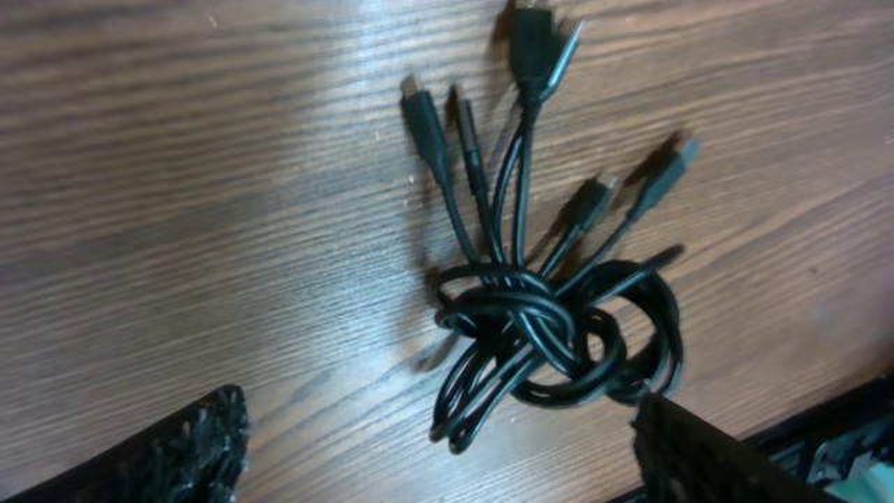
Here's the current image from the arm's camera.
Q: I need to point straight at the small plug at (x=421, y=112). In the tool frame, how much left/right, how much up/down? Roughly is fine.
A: left by 1 cm, then up by 4 cm
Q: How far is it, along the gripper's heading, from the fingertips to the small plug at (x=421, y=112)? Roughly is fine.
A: ~10 cm
